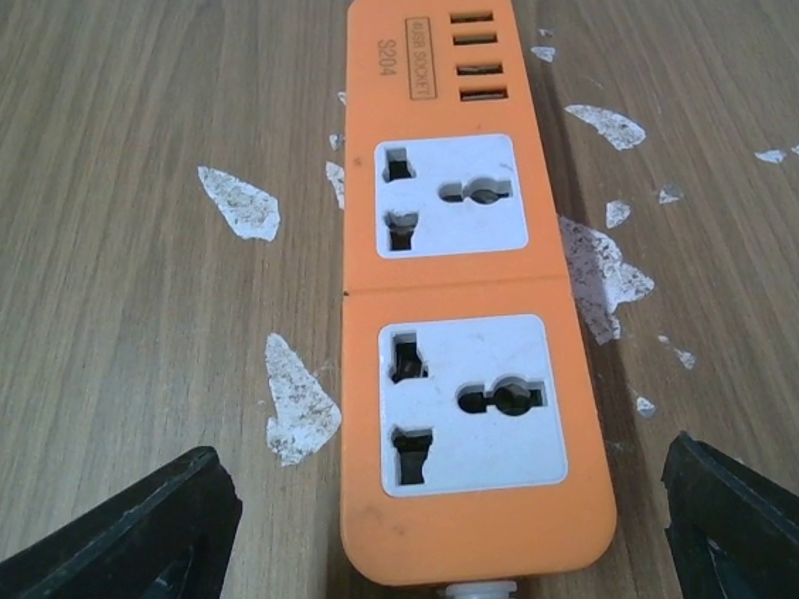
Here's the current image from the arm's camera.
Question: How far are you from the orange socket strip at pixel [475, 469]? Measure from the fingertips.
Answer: 0.7 centimetres

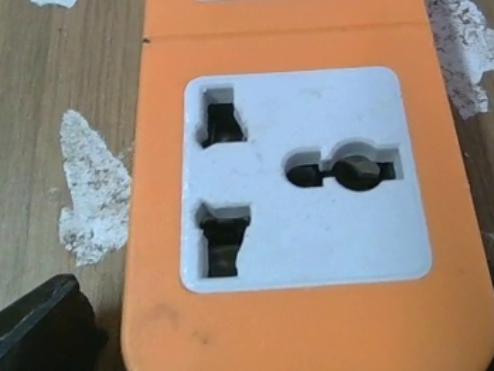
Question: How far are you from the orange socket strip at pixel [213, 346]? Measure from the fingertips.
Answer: 2.8 centimetres

